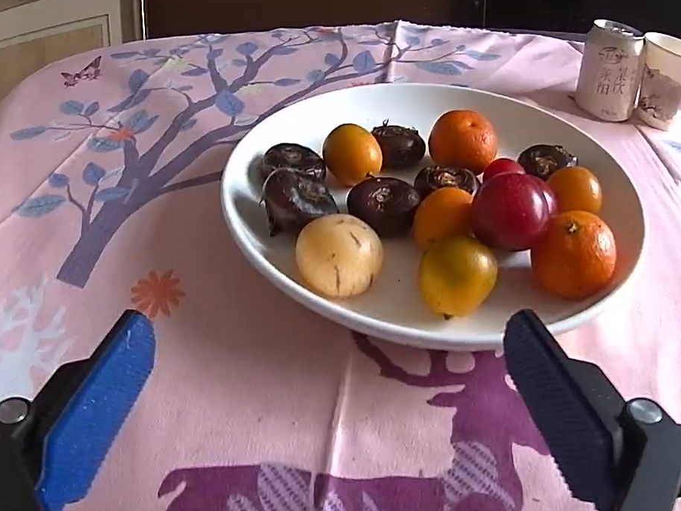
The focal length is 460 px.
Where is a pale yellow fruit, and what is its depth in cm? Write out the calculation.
Location: (340, 251)
Edge pixels: (296, 264), (382, 247)
Span in the image = √((382 − 296)² + (264 − 247)²) = 88 px
Actual span ≈ 4.0 cm
Depth = focal length × actual span / span in the image = 460 × 4.0 / 88 = 20.9 cm
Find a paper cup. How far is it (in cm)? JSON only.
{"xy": [673, 64], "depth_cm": 32.9}
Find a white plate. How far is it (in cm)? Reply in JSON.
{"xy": [531, 125], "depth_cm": 33.1}
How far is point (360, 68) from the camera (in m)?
0.47
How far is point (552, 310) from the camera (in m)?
0.20
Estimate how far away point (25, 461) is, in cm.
5.5
